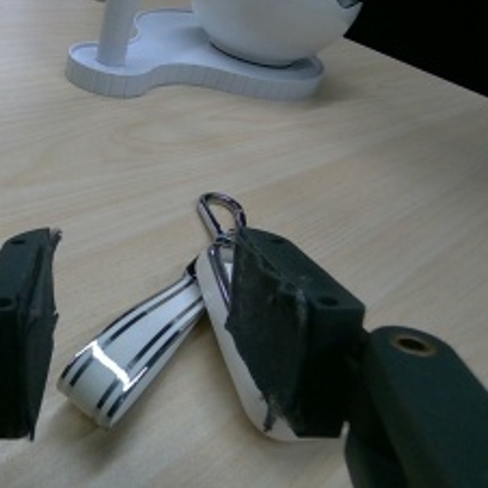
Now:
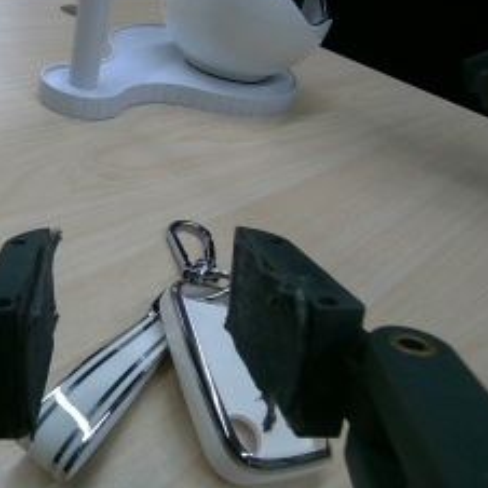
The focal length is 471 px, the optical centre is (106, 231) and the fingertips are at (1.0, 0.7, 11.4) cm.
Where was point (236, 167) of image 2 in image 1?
[264, 146]
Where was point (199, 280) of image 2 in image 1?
[232, 248]
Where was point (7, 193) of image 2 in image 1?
[38, 161]
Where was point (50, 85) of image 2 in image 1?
[78, 61]
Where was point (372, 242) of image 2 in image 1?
[403, 222]
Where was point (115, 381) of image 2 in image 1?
[151, 338]
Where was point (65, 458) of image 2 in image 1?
[108, 405]
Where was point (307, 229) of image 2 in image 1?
[337, 207]
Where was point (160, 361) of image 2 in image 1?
[197, 321]
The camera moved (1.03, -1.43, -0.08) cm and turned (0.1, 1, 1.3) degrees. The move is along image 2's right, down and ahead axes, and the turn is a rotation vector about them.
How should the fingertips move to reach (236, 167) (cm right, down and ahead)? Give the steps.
Match in image 1: (264, 146)
Lens distortion: small
Without the rotation = (264, 146) rotated by (-0.1, -1, -1.3) degrees = (253, 144)
Shift in y = 144 - 167 = -23 px
Pixels from centre = 144 - 231 = -87 px
Depth = (focal length * move down - pixels from centre * move ahead) / shift = (471 * (-1.43) - (-87) * (-0.08)) / (-23) = (-673.53 - 6.96) / (-23) = -680.49 / (-23) = 29.6 cm
Right of the camera = (x - centre x) * depth / focal length = (236 - 106) * 29.6 / 471 = 8.2 cm
Down from the camera = (y - centre y) * depth / focal length = (167 - 231) * 29.6 / 471 = -4.0 cm
Offset = (right, down, depth) - fingertips = (8.2, -4.0, 29.6) - (1.0, 0.7, 11.4) = (7.2, -4.7, 18.2) cm
Would the fingertips close on that exact spot? no
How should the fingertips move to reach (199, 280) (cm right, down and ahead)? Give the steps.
Match in image 1: (232, 248)
Lens distortion: small
Without the rotation = (232, 248) rotated by (-0.1, -1, -1.3) degrees = (224, 246)
Shift in y = 246 - 280 = -34 px
Pixels from centre = 246 - 231 = 15 px
Depth = (focal length * move down - pixels from centre * move ahead) / shift = (471 * (-1.43) - 15 * (-0.08)) / (-34) = (-673.53 - (-1.2)) / (-34) = -672.33 / (-34) = 19.8 cm
Right of the camera = (x - centre x) * depth / focal length = (199 - 106) * 19.8 / 471 = 3.9 cm
Down from the camera = (y - centre y) * depth / focal length = (280 - 231) * 19.8 / 471 = 2.1 cm
Offset = (right, down, depth) - fingertips = (3.9, 2.1, 19.8) - (1.0, 0.7, 11.4) = (2.9, 1.4, 8.4) cm
Would the fingertips close on that exact spot? no
